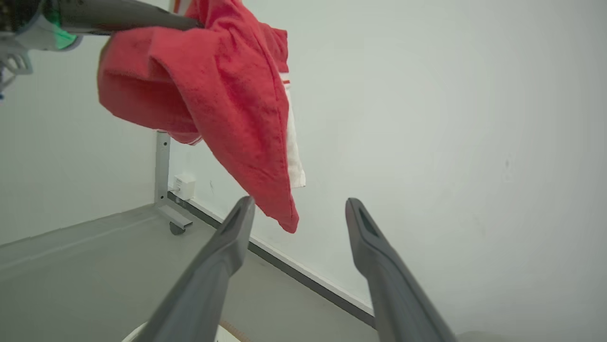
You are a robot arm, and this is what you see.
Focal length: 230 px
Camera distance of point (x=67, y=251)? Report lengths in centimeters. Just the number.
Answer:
70.4
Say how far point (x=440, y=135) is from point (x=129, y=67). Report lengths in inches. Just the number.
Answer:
23.8
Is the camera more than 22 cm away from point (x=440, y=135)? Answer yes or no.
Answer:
yes
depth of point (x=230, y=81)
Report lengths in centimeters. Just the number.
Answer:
13.1
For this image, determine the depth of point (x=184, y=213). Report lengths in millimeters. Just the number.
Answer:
1048
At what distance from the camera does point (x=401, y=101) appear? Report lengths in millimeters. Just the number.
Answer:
574
